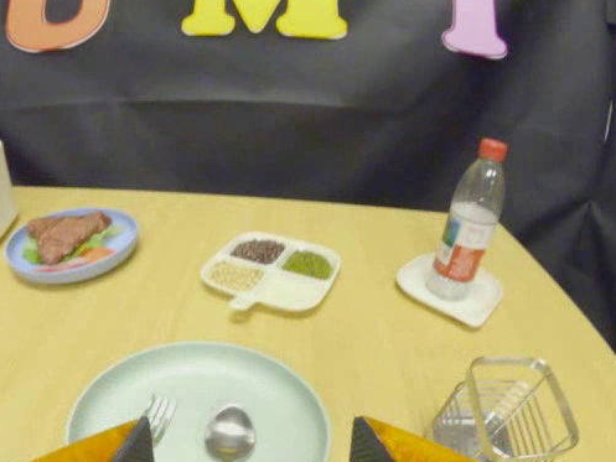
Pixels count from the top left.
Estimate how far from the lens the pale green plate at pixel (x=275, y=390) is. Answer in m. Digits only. 0.319
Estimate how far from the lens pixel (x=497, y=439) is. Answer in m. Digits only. 0.277
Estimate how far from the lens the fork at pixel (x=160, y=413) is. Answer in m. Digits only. 0.281
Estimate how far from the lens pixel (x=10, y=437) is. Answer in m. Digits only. 0.214
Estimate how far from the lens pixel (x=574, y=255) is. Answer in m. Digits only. 0.947
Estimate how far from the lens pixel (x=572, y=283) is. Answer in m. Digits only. 0.946
